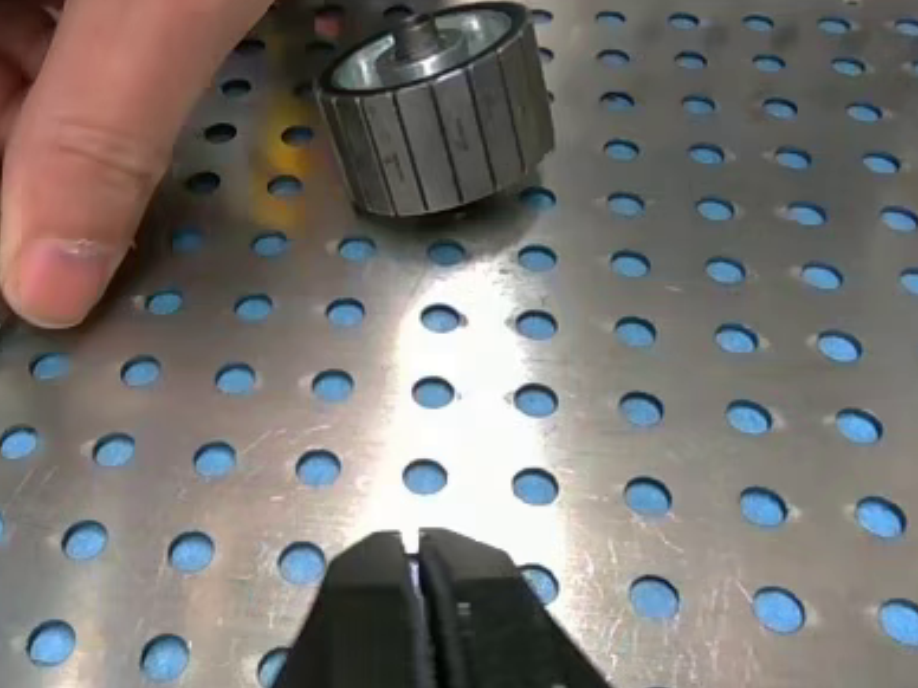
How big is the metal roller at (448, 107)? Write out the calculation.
Real size ≈ 4.0 cm
Endpoints: (331, 137), (542, 84)
Size in the image = √((542 - 331)² + (137 - 84)²) = 218 px
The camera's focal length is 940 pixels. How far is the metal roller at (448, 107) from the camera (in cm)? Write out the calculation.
Distance = focal length × real size / size in the image = 940 × 4.0 / 218 = 17.2 cm
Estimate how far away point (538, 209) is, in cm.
18.8
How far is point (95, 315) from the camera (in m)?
0.178
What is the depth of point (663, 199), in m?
0.187
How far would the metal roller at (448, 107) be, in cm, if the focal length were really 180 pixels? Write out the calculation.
Distance = focal length × real size / size in the image = 180 × 4.0 / 218 = 3.3 cm
